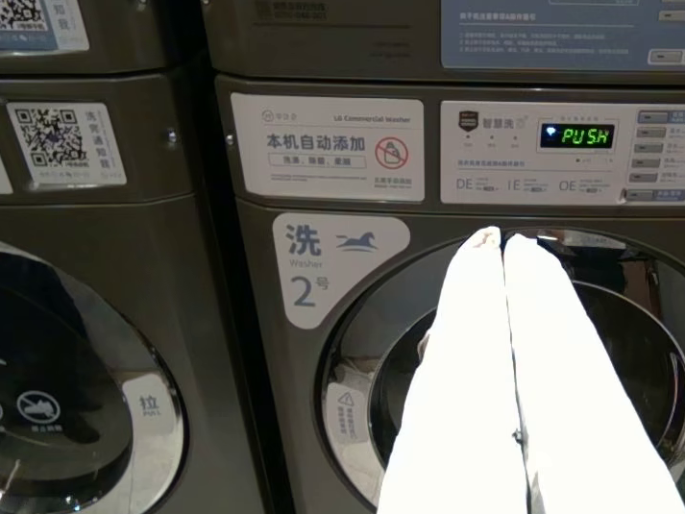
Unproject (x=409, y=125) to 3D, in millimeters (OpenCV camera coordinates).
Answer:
(65, -125, 608)

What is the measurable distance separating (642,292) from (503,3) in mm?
347

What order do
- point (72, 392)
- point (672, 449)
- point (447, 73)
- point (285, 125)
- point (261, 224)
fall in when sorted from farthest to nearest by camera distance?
point (72, 392) → point (672, 449) → point (261, 224) → point (285, 125) → point (447, 73)

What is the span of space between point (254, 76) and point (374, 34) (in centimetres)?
12.2

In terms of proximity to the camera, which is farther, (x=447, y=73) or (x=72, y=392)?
(x=72, y=392)

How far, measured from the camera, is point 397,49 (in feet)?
1.888

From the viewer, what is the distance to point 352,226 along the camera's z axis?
67.7 cm

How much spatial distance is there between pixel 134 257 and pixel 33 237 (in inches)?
4.12

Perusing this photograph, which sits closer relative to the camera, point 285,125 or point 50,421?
point 285,125

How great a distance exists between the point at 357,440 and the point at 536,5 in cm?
55.9

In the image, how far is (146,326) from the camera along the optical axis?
0.809 m

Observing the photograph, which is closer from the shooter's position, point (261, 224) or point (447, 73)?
point (447, 73)

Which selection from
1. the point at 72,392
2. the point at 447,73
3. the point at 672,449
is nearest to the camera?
the point at 447,73

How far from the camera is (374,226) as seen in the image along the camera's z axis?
0.672m

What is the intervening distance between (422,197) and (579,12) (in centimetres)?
22.3

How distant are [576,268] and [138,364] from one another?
1.799 feet

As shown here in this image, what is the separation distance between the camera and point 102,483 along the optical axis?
0.963 meters

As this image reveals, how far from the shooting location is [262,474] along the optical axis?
0.965 metres

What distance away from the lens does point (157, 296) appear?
786mm

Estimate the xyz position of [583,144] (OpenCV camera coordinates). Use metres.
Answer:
(0.230, -0.109, 0.588)

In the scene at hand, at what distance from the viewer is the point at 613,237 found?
636 millimetres

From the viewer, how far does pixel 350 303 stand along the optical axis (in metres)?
0.730

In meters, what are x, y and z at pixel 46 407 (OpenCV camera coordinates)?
(-0.389, 0.203, 0.909)
